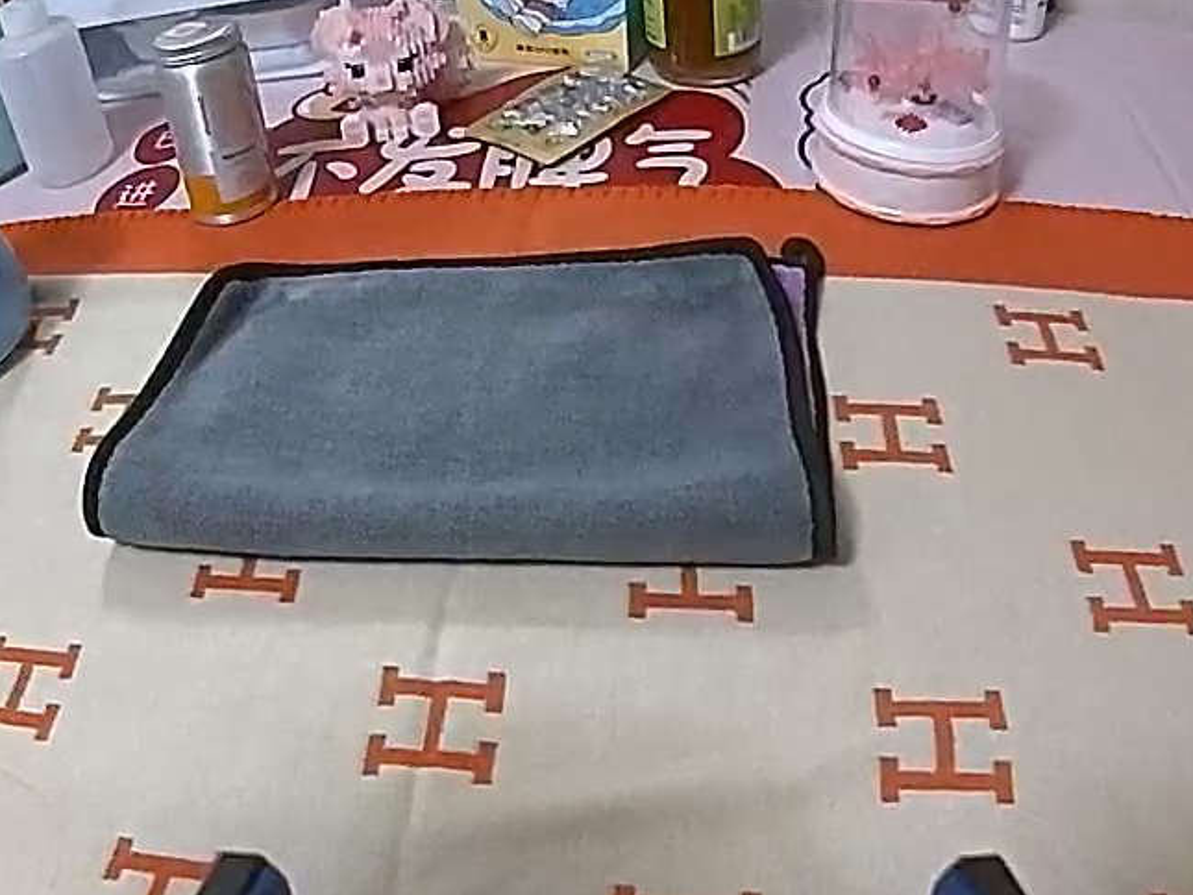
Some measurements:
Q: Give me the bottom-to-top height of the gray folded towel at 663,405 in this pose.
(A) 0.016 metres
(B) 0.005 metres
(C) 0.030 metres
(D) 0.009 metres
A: (C) 0.030 metres
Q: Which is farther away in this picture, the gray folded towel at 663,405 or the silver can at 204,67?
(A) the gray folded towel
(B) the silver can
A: (B) the silver can
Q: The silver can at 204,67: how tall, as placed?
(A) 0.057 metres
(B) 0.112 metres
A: (B) 0.112 metres
